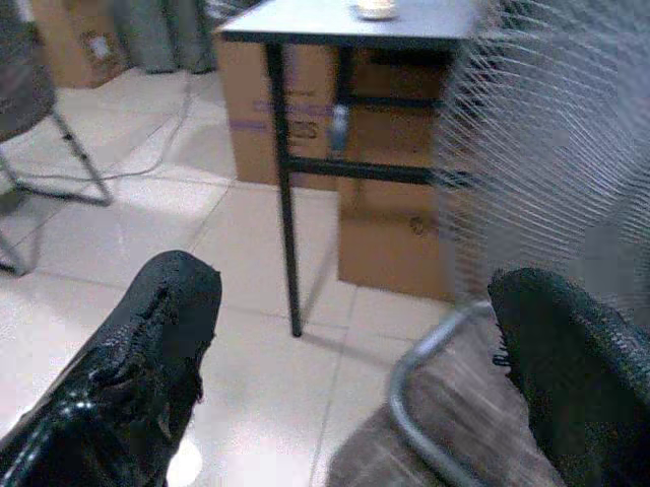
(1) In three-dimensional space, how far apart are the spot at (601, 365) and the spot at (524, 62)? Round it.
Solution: 8 inches
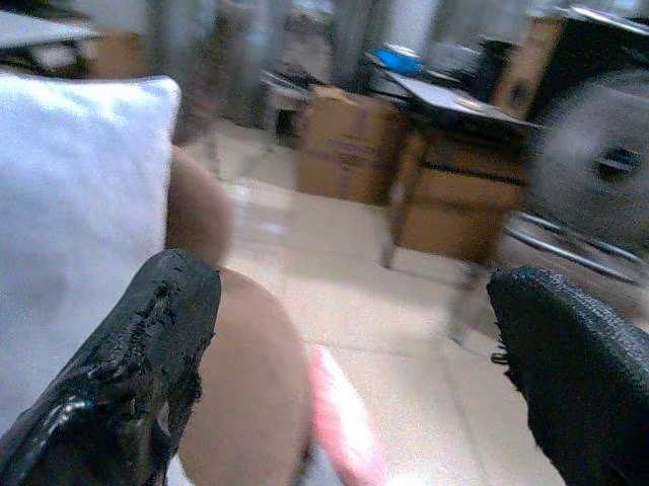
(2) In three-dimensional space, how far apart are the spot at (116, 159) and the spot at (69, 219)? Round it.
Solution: 2 inches
